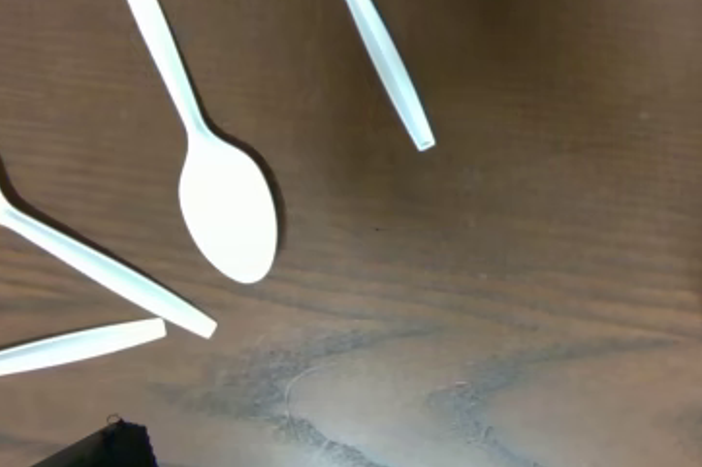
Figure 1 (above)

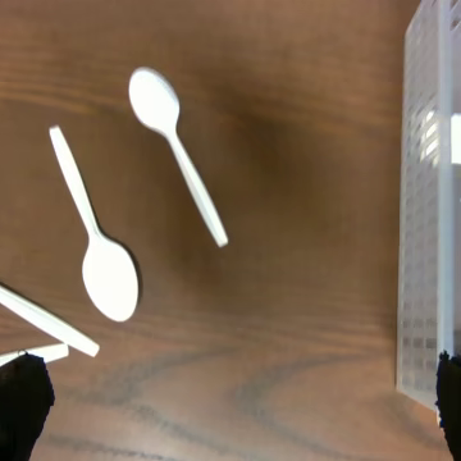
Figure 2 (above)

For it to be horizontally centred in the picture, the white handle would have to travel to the right.
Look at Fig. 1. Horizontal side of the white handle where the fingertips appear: right
